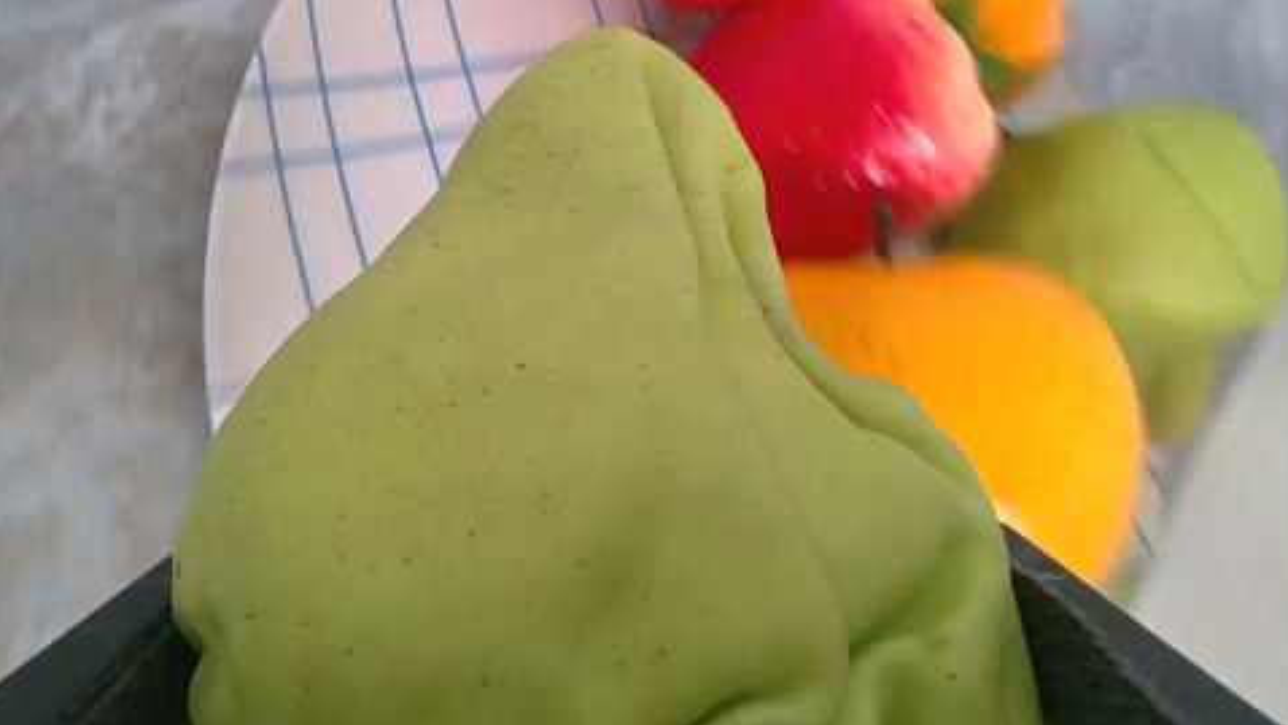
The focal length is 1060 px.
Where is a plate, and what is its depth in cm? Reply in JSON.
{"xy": [362, 79], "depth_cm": 19.7}
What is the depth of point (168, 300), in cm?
17.8
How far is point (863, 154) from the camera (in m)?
0.201
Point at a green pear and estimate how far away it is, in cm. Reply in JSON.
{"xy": [618, 510], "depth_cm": 7.4}
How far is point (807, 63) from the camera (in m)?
0.202
